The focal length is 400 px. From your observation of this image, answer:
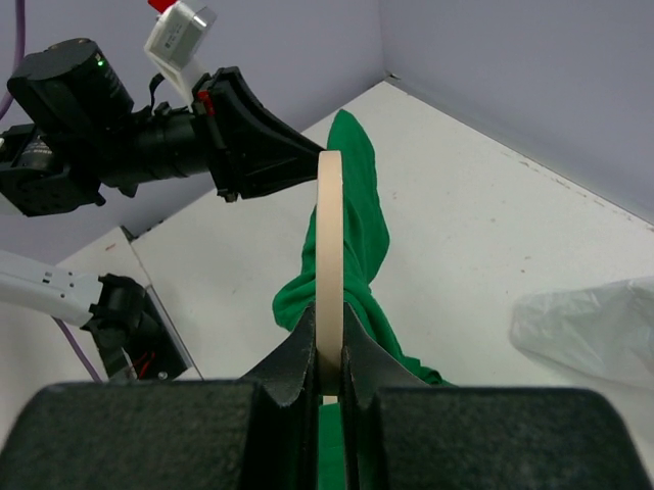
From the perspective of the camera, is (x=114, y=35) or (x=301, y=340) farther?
(x=114, y=35)

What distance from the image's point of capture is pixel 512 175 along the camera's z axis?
74.8cm

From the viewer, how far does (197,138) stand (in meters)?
0.328

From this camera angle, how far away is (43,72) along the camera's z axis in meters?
0.282

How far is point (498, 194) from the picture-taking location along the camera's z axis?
28.66 inches

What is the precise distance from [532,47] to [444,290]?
435 mm

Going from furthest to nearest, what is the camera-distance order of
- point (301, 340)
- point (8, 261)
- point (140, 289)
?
1. point (140, 289)
2. point (8, 261)
3. point (301, 340)

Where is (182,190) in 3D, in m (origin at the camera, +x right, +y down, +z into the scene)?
(-0.339, -0.136, 0.890)

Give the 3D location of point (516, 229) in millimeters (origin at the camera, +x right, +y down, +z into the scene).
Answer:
(308, -38, 679)

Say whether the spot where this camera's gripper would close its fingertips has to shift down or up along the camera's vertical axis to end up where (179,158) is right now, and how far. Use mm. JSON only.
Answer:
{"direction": "up", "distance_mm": 97}

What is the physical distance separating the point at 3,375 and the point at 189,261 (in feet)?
1.196

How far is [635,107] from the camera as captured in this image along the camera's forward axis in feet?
1.934

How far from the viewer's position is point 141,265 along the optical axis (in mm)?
780

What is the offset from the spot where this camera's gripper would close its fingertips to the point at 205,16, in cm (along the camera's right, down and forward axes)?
(-9.1, -18.6, 13.6)

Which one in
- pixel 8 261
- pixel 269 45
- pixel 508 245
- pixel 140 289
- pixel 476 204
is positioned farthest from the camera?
pixel 269 45

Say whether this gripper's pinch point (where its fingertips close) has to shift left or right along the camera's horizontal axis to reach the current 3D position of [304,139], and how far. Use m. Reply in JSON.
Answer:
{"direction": "left", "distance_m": 0.026}

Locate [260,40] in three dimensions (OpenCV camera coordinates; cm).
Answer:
(-14.9, -41.9, 79.1)

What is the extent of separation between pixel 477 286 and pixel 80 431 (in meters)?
0.650

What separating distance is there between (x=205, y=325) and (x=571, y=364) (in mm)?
549

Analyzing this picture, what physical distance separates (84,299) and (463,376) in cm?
52.7

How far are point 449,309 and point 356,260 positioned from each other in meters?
0.403

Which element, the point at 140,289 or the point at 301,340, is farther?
the point at 140,289

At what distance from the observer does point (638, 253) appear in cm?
61.4

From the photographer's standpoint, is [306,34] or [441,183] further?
[306,34]

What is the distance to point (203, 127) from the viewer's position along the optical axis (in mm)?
319

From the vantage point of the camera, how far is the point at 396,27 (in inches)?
35.53

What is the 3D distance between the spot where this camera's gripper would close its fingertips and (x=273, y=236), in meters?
0.630
